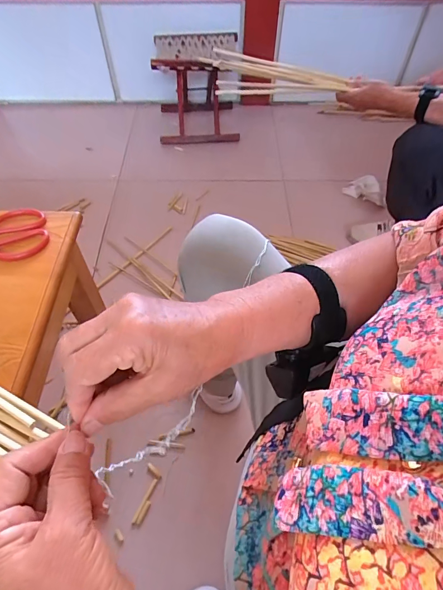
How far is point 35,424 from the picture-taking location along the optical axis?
1.158 feet

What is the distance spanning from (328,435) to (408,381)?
0.054 m

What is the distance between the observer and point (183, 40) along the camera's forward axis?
1.364 meters

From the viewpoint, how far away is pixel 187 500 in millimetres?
755

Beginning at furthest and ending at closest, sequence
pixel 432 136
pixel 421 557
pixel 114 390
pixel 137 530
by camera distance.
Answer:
pixel 432 136, pixel 137 530, pixel 114 390, pixel 421 557

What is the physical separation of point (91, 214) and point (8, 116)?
868mm

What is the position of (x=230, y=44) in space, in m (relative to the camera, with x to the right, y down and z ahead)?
(0.036, -0.981, 1.415)

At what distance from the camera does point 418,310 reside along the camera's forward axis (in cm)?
22.3

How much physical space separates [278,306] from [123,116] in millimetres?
1664

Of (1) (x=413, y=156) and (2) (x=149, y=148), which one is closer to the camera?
(1) (x=413, y=156)

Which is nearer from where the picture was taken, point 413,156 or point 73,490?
point 73,490

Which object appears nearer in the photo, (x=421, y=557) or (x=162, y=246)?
(x=421, y=557)

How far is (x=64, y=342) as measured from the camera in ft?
0.727

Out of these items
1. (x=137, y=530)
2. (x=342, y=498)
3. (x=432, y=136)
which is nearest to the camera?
(x=342, y=498)

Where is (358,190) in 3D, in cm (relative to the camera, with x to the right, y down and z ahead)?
(49.1, -37.5, 129.6)

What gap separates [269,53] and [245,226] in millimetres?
2016

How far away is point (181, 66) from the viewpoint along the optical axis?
1262mm

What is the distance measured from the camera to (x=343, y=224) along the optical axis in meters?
1.347

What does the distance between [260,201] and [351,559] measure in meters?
1.327

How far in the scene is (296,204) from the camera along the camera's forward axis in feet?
4.466

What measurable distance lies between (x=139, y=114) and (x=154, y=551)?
162.6cm

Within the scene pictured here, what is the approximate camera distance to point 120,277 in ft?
3.526

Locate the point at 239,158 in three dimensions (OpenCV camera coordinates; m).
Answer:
(0.077, -0.582, 1.541)
